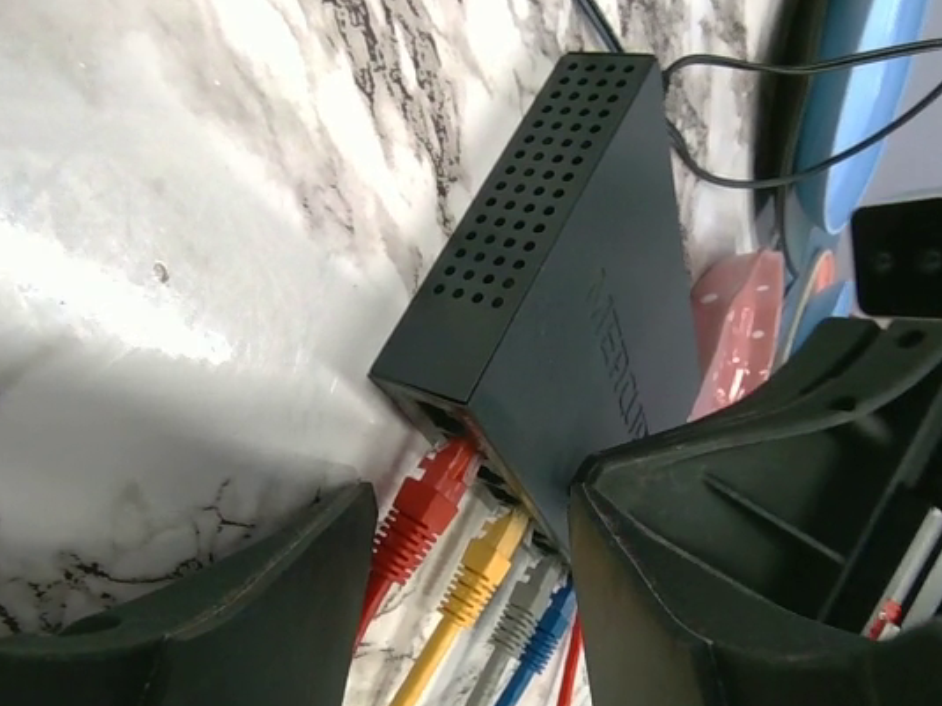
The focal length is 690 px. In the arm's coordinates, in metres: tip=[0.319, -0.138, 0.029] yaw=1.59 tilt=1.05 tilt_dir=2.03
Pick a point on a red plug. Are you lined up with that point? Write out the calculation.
Red plug: pixel (426, 506)
Going straight down, the gripper lands at: (436, 497)
Gap right in the picture ≈ -0.003 m
Gap up in the picture ≈ 0.000 m
Picture right, in the arm's axes = (cos(yaw), sin(yaw)) = (cos(1.59), sin(1.59)) = (-0.019, 1.000)
Picture up, in the arm's axes = (-sin(yaw), cos(yaw)) = (-1.000, -0.019)
Move = gap right * picture right + gap up * picture up = -0.003 * (-0.019, 1.000) + 0.000 * (-1.000, -0.019) = (0.000, -0.003) m
Goal = tip + move = (0.319, -0.138) + (0.000, -0.003) = (0.319, -0.141) m
Distance to move = sqrt(0.000^2 + (-0.003)^2) = 0.003 m
Lined up (within 0.02 m)? 0.003 < 0.02, so yes
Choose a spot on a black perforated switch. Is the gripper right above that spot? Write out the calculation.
Black perforated switch: pixel (543, 338)
Going straight down, the gripper lands at: (436, 497)
Gap right in the picture ≈ 0.026 m
Gap up in the picture ≈ 0.032 m
Picture right, in the arm's axes = (cos(yaw), sin(yaw)) = (cos(1.59), sin(1.59)) = (-0.019, 1.000)
Picture up, in the arm's axes = (-sin(yaw), cos(yaw)) = (-1.000, -0.019)
Move = gap right * picture right + gap up * picture up = 0.026 * (-0.019, 1.000) + 0.032 * (-1.000, -0.019) = (-0.032, 0.025) m
Goal = tip + move = (0.319, -0.138) + (-0.032, 0.025) = (0.287, -0.113) m
Distance to move = sqrt((-0.032)^2 + 0.025^2) = 0.041 m
Lined up (within 0.02 m)? 0.041 >= 0.02, so no
